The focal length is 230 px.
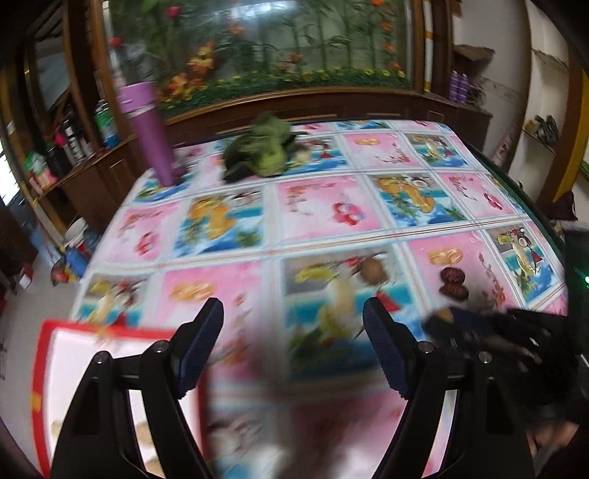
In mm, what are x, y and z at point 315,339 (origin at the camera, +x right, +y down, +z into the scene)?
(19, 80, 174)

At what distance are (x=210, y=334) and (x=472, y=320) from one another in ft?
0.649

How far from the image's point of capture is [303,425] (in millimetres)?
126

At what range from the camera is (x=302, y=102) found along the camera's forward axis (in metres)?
0.977

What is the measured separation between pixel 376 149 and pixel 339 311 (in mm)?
331

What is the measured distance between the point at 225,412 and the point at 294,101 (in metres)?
1.180

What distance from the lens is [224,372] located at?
159 mm

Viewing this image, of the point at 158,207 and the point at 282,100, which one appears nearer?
the point at 158,207

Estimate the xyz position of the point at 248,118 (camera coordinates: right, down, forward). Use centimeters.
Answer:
(-21.7, -62.4, 99.9)

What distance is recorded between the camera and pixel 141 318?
19.6 centimetres

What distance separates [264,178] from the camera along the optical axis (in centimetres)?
34.6

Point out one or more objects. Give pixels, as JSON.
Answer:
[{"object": "red-rimmed tray", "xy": [46, 369]}]

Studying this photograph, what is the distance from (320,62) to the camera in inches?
35.59

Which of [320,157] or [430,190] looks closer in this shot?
[430,190]

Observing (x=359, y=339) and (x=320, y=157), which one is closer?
(x=359, y=339)

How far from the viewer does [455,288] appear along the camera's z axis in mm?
180

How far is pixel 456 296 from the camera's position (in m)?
0.176

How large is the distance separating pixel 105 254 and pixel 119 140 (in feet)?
3.681
